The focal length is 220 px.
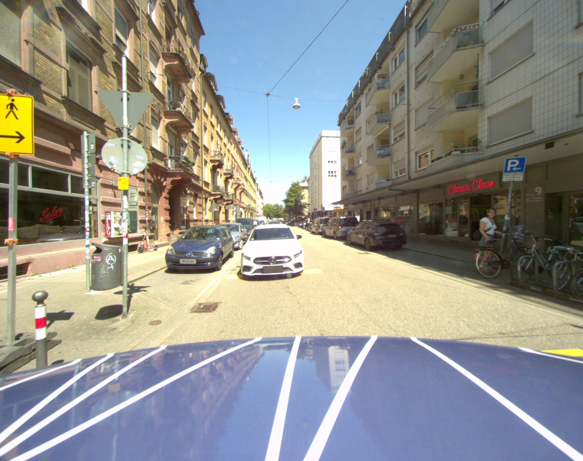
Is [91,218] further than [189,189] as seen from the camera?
No

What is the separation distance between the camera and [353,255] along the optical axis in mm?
10591

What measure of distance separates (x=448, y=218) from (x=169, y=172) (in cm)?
1669

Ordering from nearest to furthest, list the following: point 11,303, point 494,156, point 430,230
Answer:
point 11,303, point 494,156, point 430,230

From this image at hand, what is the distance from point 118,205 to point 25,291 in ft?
15.6

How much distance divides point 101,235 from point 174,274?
4.85 m

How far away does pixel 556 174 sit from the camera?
24.6 feet

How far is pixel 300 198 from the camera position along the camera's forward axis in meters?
65.5

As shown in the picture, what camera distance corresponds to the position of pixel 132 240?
10189mm

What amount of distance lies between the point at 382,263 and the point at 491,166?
5.66m

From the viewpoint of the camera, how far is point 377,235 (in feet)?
34.6

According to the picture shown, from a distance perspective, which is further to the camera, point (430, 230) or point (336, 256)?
point (430, 230)

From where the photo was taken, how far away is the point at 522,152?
682 centimetres

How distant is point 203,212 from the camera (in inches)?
793

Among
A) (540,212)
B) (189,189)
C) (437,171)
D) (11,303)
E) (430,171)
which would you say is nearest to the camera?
(11,303)

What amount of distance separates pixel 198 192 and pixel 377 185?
15.0 metres

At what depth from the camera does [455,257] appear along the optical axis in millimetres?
8863

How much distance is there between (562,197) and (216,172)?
2563cm

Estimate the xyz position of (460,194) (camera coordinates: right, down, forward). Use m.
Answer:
(8.99, -1.91, 11.55)

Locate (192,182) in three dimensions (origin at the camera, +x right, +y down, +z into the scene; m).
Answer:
(-6.57, -3.19, 15.16)

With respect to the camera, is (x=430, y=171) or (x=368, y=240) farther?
(x=430, y=171)

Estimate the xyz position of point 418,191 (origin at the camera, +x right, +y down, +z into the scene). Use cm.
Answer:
(877, -271, 1504)

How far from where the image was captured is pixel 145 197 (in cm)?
1135
